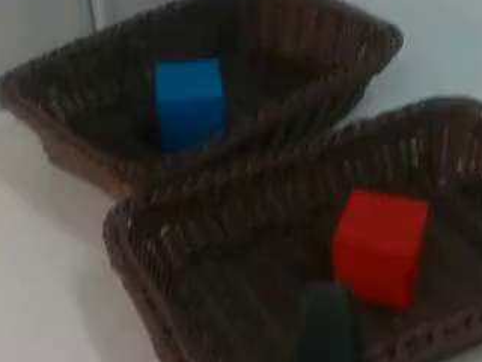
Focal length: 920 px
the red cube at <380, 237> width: 2.1 in.
